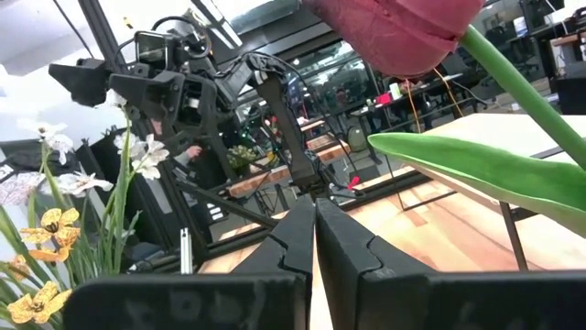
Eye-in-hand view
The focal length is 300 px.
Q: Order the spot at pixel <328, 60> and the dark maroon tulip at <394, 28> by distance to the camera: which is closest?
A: the dark maroon tulip at <394, 28>
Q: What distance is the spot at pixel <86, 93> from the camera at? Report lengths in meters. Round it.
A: 0.38 meters
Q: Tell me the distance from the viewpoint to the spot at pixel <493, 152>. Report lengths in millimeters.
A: 92 millimeters
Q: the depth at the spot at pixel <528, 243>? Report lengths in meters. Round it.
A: 0.40 meters
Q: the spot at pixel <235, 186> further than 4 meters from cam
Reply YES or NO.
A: NO
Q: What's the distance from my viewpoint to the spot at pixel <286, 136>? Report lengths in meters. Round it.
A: 0.74 meters
